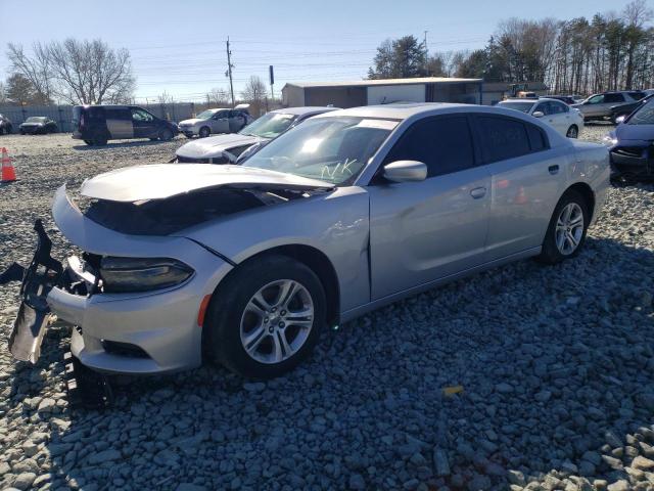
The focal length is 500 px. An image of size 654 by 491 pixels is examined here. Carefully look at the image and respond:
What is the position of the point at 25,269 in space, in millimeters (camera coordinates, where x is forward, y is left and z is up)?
(3693, 2225, -177)

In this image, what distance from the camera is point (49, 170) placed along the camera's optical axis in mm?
14094

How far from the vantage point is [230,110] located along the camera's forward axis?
28469mm

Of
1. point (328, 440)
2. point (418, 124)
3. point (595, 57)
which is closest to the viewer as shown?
point (328, 440)

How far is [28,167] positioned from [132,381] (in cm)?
1470

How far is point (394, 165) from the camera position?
3311 millimetres

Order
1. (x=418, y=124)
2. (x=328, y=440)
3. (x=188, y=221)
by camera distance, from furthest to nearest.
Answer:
1. (x=418, y=124)
2. (x=188, y=221)
3. (x=328, y=440)

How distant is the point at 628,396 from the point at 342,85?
35082mm

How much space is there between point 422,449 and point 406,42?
8442 cm

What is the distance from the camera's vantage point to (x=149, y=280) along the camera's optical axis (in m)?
2.66

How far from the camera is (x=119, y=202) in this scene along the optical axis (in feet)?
9.46

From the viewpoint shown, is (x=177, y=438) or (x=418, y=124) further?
(x=418, y=124)

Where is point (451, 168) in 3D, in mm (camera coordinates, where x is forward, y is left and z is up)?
(3842, -952, 591)

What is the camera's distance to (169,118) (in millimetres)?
48438

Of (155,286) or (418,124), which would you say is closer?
(155,286)

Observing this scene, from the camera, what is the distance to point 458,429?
8.46 feet

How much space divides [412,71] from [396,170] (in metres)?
82.1

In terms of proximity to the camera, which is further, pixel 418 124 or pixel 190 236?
pixel 418 124

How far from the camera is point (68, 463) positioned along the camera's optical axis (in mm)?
2428

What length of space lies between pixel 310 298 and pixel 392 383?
0.72 meters

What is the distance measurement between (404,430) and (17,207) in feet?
28.2

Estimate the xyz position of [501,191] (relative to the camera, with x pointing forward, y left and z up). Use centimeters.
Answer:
(407, -141, 44)

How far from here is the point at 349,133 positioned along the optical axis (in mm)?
3914
